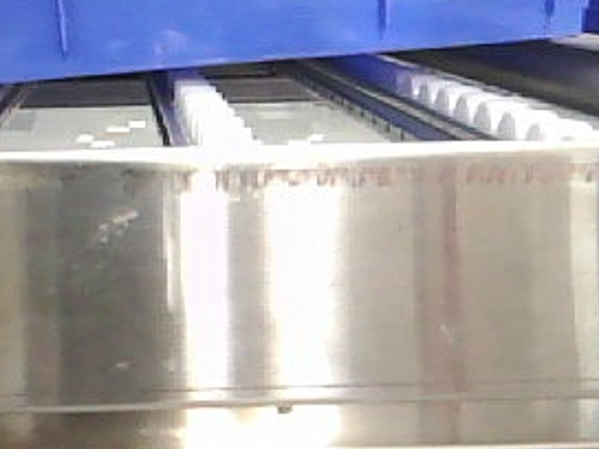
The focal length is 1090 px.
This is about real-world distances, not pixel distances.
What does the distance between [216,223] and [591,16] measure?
0.667 m

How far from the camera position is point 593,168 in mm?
272

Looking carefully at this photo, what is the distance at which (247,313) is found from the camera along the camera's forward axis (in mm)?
273

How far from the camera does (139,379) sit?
10.80 inches

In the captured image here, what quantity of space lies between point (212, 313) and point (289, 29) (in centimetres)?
38.6

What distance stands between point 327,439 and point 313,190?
0.069 m

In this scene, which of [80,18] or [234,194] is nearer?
[234,194]

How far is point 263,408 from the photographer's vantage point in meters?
0.282

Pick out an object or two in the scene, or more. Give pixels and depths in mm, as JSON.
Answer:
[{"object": "rail", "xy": [172, 289], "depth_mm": 267}]

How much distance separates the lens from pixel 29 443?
276 millimetres

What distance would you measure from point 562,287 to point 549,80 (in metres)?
0.441

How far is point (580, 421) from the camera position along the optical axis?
0.298 meters

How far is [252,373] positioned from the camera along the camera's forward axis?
27.8 centimetres

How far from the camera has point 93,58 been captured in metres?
0.620

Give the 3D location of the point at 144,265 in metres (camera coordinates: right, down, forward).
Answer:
(-0.038, 0.010, 0.264)

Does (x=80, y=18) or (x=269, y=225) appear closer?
(x=269, y=225)

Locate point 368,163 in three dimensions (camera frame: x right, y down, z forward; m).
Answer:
(0.016, -0.014, 0.263)
